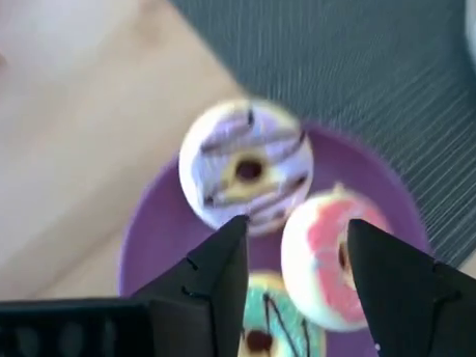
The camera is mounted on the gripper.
Checking alignment with the purple plate at [157, 244]: does the arm go left or right?
[1] right
[2] left
[2] left
How far to go forward till I'm level with the purple plate at [157, 244]?
[1] 172 mm
[2] 83 mm
[2] 83 mm
In camera terms, does the TCP go up or down to point at the purple plate at [157, 244]?
[1] up
[2] down
[2] down
